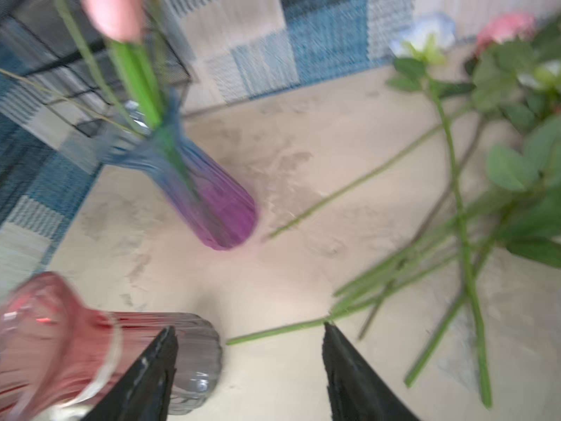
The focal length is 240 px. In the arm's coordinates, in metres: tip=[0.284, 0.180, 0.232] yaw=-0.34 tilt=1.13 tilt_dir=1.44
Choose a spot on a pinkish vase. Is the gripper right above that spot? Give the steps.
Pinkish vase: at (53, 351)
Where the gripper would land: (329, 370)
Error right in the picture ≈ -0.137 m
Error up in the picture ≈ 0.004 m
Picture right, in the arm's axes = (cos(yaw), sin(yaw)) = (cos(-0.34), sin(-0.34)) = (0.943, -0.333)
Picture up, in the arm's axes = (-sin(yaw), cos(yaw)) = (0.333, 0.943)
Move = error right * picture right + error up * picture up = -0.137 * (0.943, -0.333) + 0.004 * (0.333, 0.943) = (-0.128, 0.049) m
Goal = tip + move = (0.284, 0.180) + (-0.128, 0.049) = (0.156, 0.229) m
Distance to move = sqrt((-0.128)^2 + 0.049^2) = 0.137 m
Lined up (within 0.02 m)? 0.137 >= 0.02, so no
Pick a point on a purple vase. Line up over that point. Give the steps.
Purple vase: at (212, 186)
Where the gripper would land: (329, 370)
Error right in the picture ≈ -0.092 m
Error up in the picture ≈ 0.185 m
Picture right, in the arm's axes = (cos(yaw), sin(yaw)) = (cos(-0.34), sin(-0.34)) = (0.943, -0.333)
Picture up, in the arm's axes = (-sin(yaw), cos(yaw)) = (0.333, 0.943)
Move = error right * picture right + error up * picture up = -0.092 * (0.943, -0.333) + 0.185 * (0.333, 0.943) = (-0.025, 0.205) m
Goal = tip + move = (0.284, 0.180) + (-0.025, 0.205) = (0.259, 0.385) m
Distance to move = sqrt((-0.025)^2 + 0.205^2) = 0.207 m
Lined up before the move (within 0.02 m)? 0.207 >= 0.02, so no
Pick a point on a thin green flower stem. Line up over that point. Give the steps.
Thin green flower stem: at (467, 107)
Where the gripper would land: (329, 370)
Error right in the picture ≈ 0.250 m
Error up in the picture ≈ 0.287 m
Picture right, in the arm's axes = (cos(yaw), sin(yaw)) = (cos(-0.34), sin(-0.34)) = (0.943, -0.333)
Picture up, in the arm's axes = (-sin(yaw), cos(yaw)) = (0.333, 0.943)
Move = error right * picture right + error up * picture up = 0.250 * (0.943, -0.333) + 0.287 * (0.333, 0.943) = (0.331, 0.187) m
Goal = tip + move = (0.284, 0.180) + (0.331, 0.187) = (0.615, 0.367) m
Distance to move = sqrt(0.331^2 + 0.187^2) = 0.380 m
Lined up before the move (within 0.02 m)? 0.380 >= 0.02, so no
